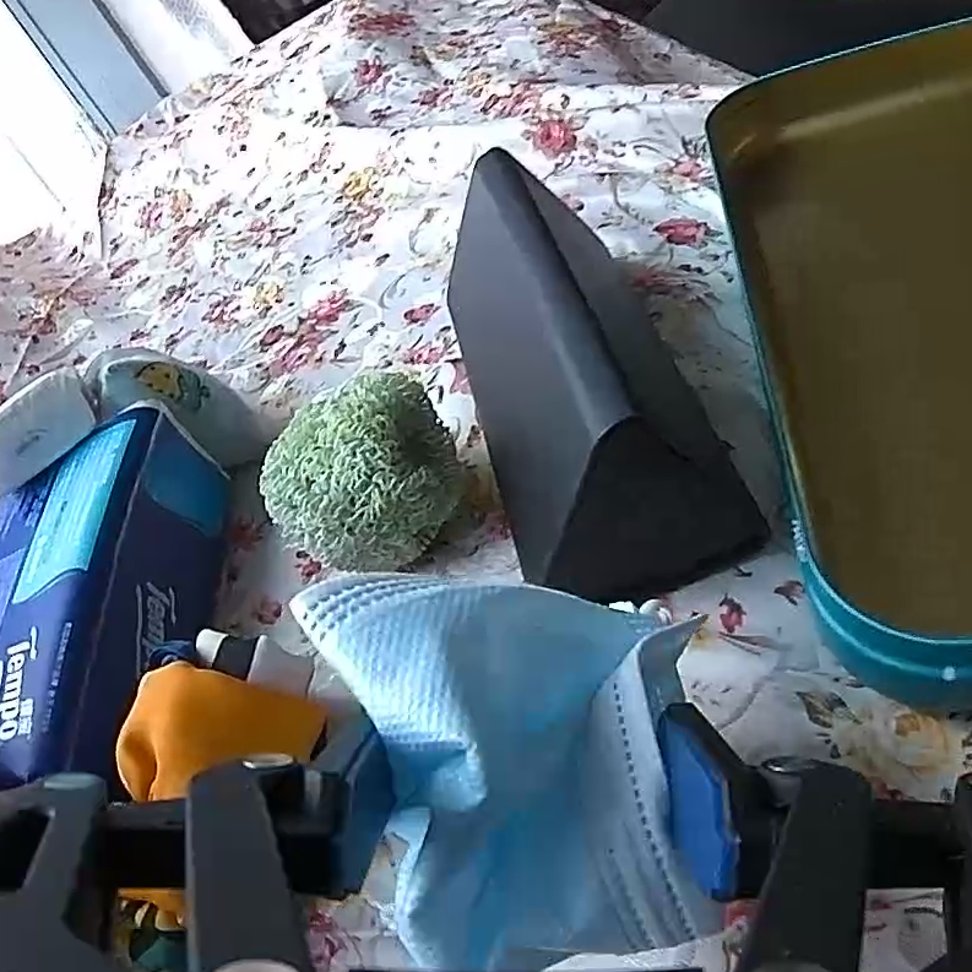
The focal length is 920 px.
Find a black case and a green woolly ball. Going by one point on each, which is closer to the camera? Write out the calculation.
Black case: pixel (625, 497), depth ≈ 20.6 cm
Green woolly ball: pixel (359, 481), depth ≈ 24.7 cm
Compare the depths: 20.6 < 24.7
Closer to the camera: black case
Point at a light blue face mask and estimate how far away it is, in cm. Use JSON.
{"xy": [516, 701], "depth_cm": 13.3}
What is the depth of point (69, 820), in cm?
8.2
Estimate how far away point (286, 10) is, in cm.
84.9
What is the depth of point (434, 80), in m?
0.538
